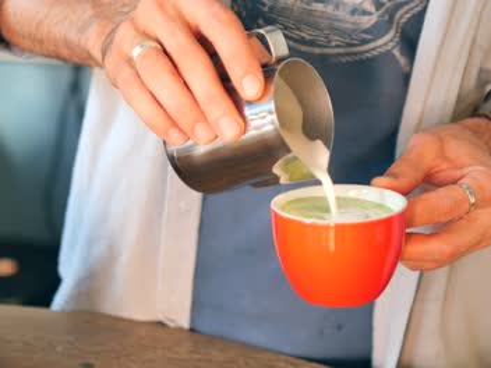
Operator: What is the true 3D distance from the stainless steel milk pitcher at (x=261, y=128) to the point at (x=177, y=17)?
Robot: 9cm
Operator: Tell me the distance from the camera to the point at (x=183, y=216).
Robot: 103cm
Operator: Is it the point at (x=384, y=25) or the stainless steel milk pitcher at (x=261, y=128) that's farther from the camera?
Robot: the point at (x=384, y=25)
